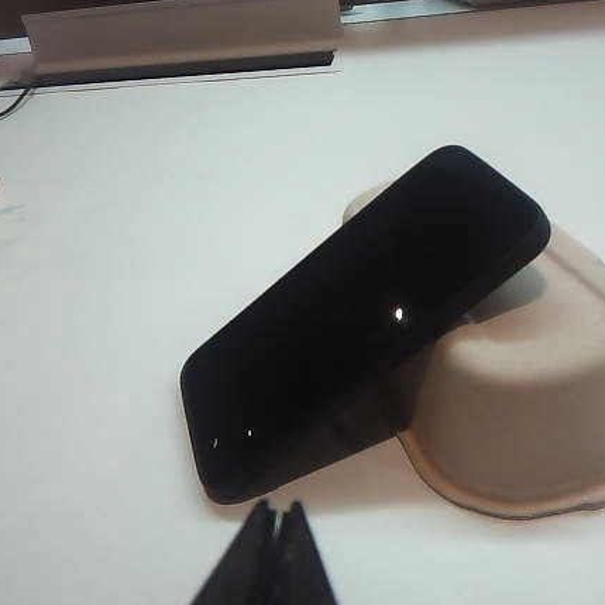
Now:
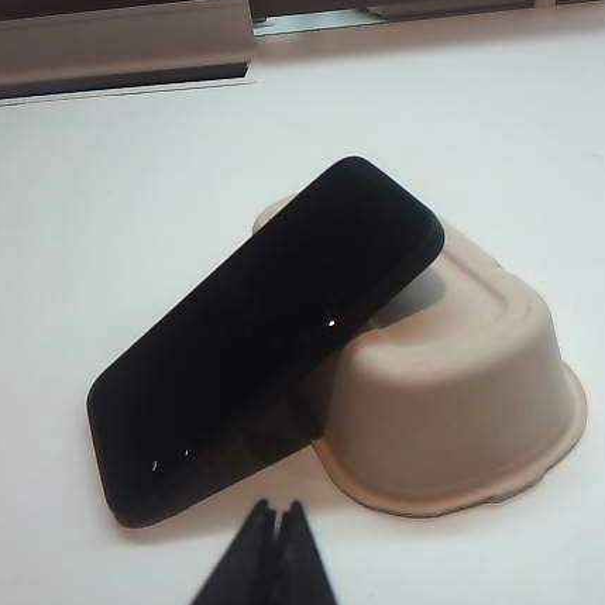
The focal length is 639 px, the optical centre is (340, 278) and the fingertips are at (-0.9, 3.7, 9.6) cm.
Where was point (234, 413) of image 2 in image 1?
[325, 400]
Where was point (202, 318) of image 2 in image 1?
[292, 304]
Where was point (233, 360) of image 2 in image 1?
[323, 348]
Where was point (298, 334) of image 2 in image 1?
[388, 326]
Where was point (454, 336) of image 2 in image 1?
[555, 335]
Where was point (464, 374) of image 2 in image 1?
[566, 375]
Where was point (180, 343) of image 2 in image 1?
[271, 329]
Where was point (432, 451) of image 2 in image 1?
[526, 453]
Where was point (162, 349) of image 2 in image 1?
[253, 333]
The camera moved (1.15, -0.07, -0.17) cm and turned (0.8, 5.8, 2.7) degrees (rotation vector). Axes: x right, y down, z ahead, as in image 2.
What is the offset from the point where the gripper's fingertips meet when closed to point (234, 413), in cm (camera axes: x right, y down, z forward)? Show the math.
Same point in image 1: (325, 400)
Lens distortion: small
With the camera's turn undone = (325, 400) rotated by (-0.8, -5.8, -2.7) degrees = (266, 412)
Disparity in x = 266 − 234 = 32 px
Pixels from centre = 266 − 340 = -74 px
Depth = (focal length × move right − pixels from centre × move ahead) / disparity = (639 × 1.15 − (-74) × (-0.17)) / 32 = (734.85 − 12.58) / 32 = 722.27 / 32 = 22.6 cm
Right of the camera = (x − centre x) × depth / focal length = (234 − 340) × 22.6 / 639 = -3.7 cm
Down from the camera = (y − centre y) × depth / focal length = (413 − 278) × 22.6 / 639 = 4.8 cm
From the fingertips = (right, down, depth) − fingertips = (-3.7, 4.8, 22.6) − (-0.9, 3.7, 9.6) = (-2.8, 1.1, 13.0) cm
Is that point where the fingertips would close? no
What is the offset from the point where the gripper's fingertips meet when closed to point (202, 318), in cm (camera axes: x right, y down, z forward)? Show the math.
Same point in image 1: (292, 304)
Lens distortion: small
With the camera's turn undone = (292, 304) rotated by (-0.8, -5.8, -2.7) degrees = (228, 317)
Disparity in x = 228 − 202 = 26 px
Pixels from centre = 228 − 340 = -112 px
Depth = (focal length × move right − pixels from centre × move ahead) / disparity = (639 × 1.15 − (-112) × (-0.17)) / 26 = (734.85 − 19.04) / 26 = 715.81 / 26 = 27.5 cm
Right of the camera = (x − centre x) × depth / focal length = (202 − 340) × 27.5 / 639 = -5.9 cm
Down from the camera = (y − centre y) × depth / focal length = (318 − 278) × 27.5 / 639 = 1.7 cm
From the fingertips = (right, down, depth) − fingertips = (-5.9, 1.7, 27.5) − (-0.9, 3.7, 9.6) = (-5.0, -2.0, 17.9) cm
Is that point where the fingertips would close? no
